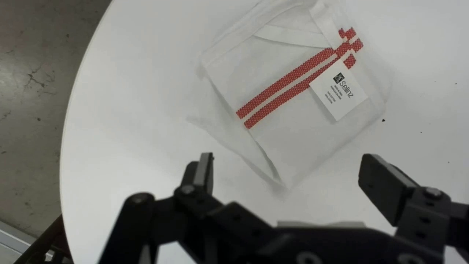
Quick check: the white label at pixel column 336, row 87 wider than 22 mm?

Yes

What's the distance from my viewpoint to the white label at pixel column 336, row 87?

About 29.9 cm.

